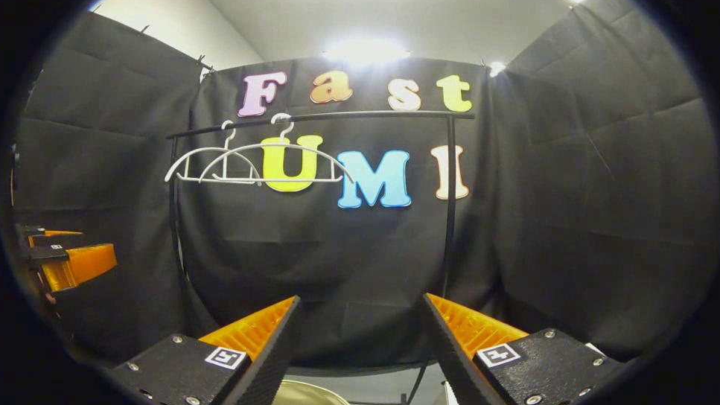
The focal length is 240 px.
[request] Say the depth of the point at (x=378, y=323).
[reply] 38.8 in
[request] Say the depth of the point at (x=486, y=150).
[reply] 41.0 in
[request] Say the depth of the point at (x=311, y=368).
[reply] 36.1 in
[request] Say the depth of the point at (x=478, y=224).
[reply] 40.3 in
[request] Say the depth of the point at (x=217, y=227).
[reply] 40.4 in
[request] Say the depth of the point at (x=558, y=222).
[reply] 22.8 in
